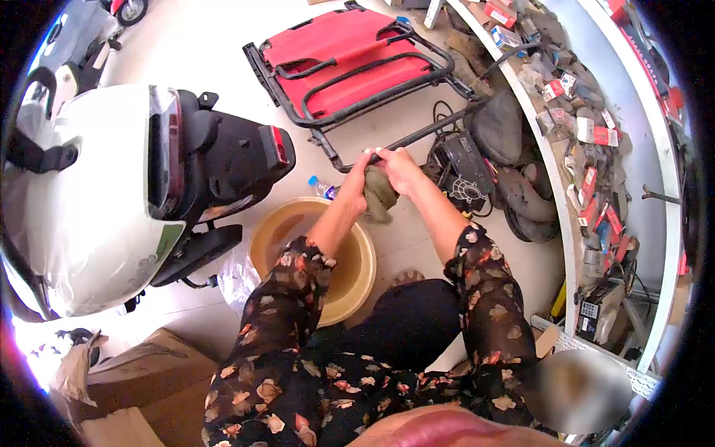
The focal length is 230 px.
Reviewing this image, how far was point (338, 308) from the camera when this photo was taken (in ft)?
1.98

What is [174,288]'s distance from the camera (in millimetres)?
809

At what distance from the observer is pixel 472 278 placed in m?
0.28

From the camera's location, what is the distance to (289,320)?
0.32m

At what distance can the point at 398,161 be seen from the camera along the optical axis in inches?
15.93

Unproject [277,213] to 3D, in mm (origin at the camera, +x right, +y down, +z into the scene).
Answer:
(-221, -8, 678)

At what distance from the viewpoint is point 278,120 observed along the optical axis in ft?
2.43

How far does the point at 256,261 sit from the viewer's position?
645 mm

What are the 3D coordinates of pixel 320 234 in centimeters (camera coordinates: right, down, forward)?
(-5.3, 3.2, 40.5)

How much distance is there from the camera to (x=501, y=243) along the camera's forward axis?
838mm

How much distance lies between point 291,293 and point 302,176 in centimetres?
48.1

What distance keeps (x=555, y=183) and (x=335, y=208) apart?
650 millimetres

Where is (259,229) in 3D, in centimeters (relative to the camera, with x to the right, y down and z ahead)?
(-26.6, 3.8, 64.0)

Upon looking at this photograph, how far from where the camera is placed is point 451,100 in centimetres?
75.7
